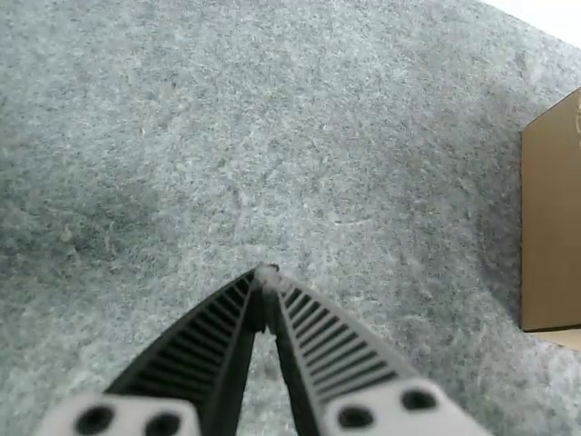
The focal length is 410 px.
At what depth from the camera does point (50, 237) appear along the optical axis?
0.602 ft

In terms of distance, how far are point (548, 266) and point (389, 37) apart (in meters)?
0.18

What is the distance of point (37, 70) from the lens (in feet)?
0.69

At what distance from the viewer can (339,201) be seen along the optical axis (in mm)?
233

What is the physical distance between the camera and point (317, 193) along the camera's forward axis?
0.23m

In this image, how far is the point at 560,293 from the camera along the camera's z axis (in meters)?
0.22

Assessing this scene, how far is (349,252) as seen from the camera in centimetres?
22.2

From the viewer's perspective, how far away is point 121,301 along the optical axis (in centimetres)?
18.2

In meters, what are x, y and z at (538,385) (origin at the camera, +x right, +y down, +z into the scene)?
(0.137, 0.092, 0.225)

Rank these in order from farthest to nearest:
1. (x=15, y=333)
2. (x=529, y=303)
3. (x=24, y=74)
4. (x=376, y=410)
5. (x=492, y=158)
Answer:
1. (x=492, y=158)
2. (x=529, y=303)
3. (x=24, y=74)
4. (x=15, y=333)
5. (x=376, y=410)

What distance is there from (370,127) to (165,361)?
0.21 m

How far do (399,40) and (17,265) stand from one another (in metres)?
0.27

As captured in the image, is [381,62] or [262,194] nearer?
[262,194]

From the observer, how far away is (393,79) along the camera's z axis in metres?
0.28

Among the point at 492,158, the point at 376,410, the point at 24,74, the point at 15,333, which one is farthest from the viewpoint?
the point at 492,158

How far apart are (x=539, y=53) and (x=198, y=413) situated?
38.4cm

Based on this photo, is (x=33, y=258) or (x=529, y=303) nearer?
(x=33, y=258)

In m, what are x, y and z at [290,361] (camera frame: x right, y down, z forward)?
(0.000, 0.035, 0.101)

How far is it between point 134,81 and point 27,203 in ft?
0.28

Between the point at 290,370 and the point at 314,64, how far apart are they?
0.701 ft

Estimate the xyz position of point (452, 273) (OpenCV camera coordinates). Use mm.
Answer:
(94, 32, 236)

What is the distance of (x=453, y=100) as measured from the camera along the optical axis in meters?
0.29
